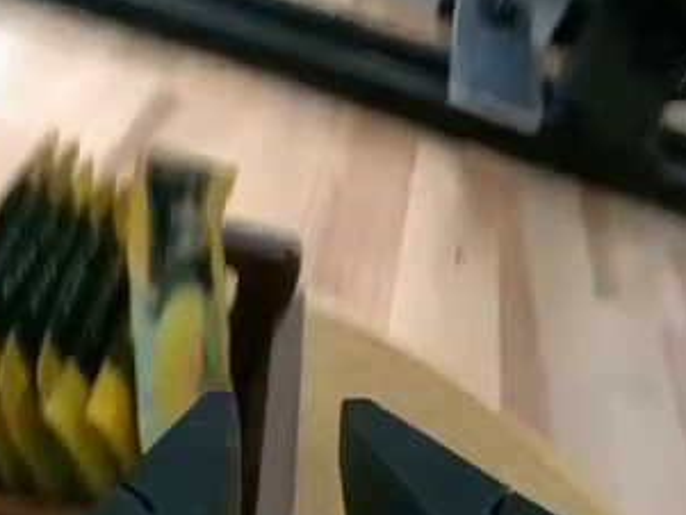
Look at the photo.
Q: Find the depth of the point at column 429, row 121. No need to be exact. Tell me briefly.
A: Around 16 inches.
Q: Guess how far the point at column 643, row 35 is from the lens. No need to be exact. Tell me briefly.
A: Estimated at 15 inches.
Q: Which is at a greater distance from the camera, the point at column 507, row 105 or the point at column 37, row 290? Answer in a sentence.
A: The point at column 507, row 105 is deeper.
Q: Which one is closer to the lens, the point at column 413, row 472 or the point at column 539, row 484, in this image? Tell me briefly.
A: Should be the point at column 413, row 472.
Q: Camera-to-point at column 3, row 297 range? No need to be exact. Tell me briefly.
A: Maybe 5 inches.
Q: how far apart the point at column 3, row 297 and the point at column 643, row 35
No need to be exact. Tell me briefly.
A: Looks like 13 inches.
